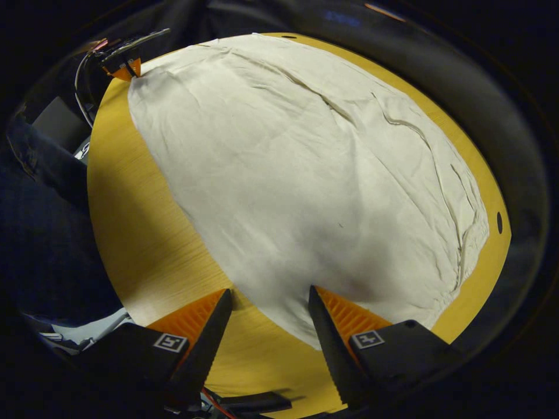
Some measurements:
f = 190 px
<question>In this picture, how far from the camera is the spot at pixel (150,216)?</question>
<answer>Somewhere near 0.161 metres.</answer>
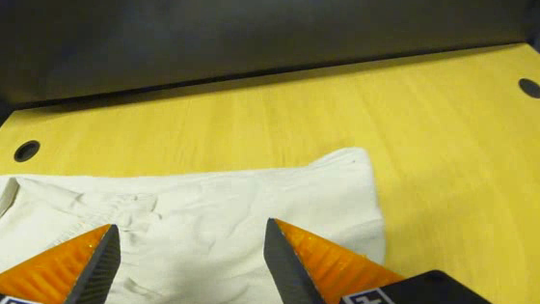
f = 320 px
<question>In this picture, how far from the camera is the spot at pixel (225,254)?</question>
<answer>Somewhere near 0.294 metres.</answer>
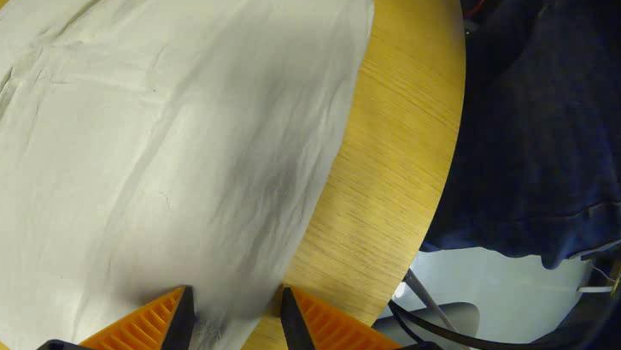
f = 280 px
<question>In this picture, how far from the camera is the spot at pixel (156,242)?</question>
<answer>Somewhere near 0.128 metres.</answer>
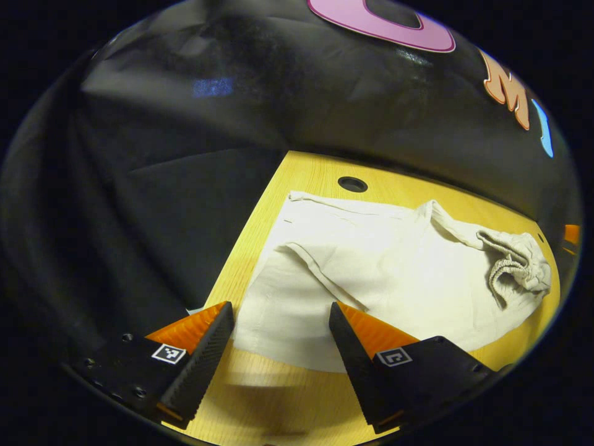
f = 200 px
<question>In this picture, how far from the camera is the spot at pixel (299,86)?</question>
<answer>Somewhere near 0.274 metres.</answer>
